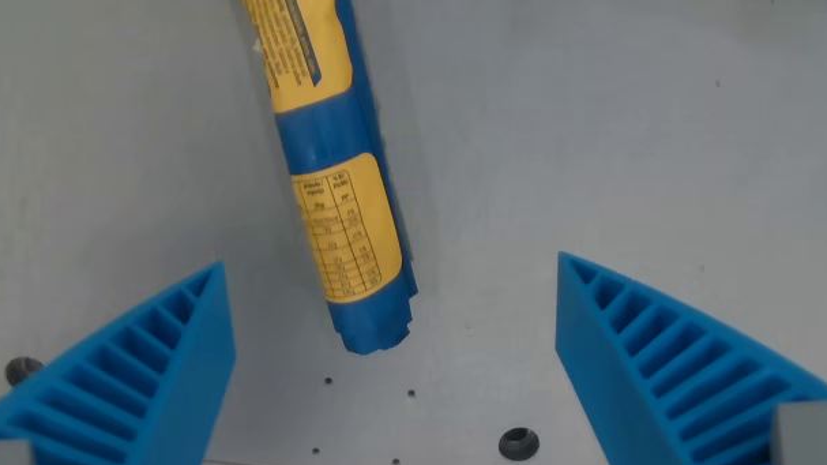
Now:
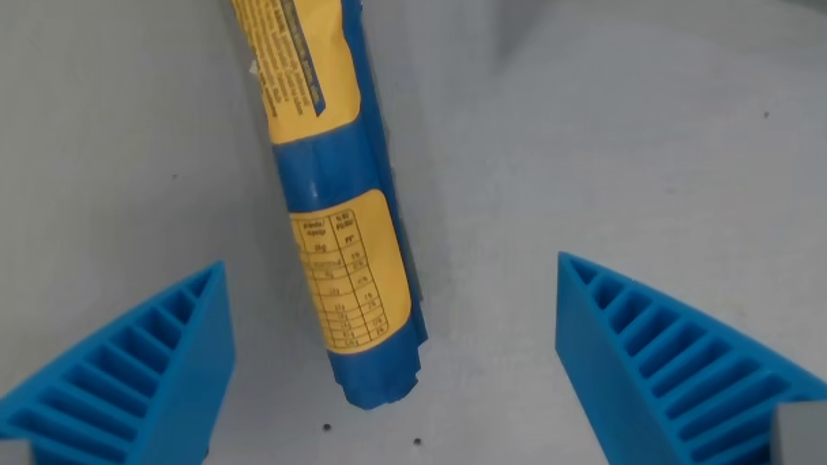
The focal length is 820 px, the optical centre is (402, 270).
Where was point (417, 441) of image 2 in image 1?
[411, 392]
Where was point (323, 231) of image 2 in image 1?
[321, 190]
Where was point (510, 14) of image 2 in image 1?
out of view
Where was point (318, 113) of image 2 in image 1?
[314, 83]
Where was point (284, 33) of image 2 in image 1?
[283, 12]
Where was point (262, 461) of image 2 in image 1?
[269, 413]
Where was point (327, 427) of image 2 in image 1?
[328, 381]
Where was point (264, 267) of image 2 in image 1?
[269, 231]
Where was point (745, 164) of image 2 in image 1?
[701, 128]
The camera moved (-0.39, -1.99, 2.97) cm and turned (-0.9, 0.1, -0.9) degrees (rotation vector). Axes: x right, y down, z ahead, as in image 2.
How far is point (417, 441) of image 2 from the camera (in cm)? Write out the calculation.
Match in image 1: (411, 392)
Lens distortion: small
With the camera's turn undone = (411, 392) rotated by (0.9, -0.1, 0.9) degrees = (408, 379)
Shift in y = 379 - 441 = -62 px
Pixels from centre = 379 - 270 = 109 px
Depth = (focal length × move down - pixels from centre × move ahead) / shift = (820 × (-1.99) - 109 × 2.97) / (-62) = (-1631.8 - 323.73) / (-62) = -1955.53 / (-62) = 31.5 cm
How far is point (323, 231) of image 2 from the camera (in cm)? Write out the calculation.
Match in image 1: (321, 190)
Lens distortion: small
With the camera's turn undone = (321, 190) rotated by (0.9, -0.1, 0.9) degrees = (321, 176)
Shift in y = 176 - 231 = -55 px
Pixels from centre = 176 - 270 = -94 px
Depth = (focal length × move down - pixels from centre × move ahead) / shift = (820 × (-1.99) - (-94) × 2.97) / (-55) = (-1631.8 - (-279.18)) / (-55) = -1352.62 / (-55) = 24.6 cm
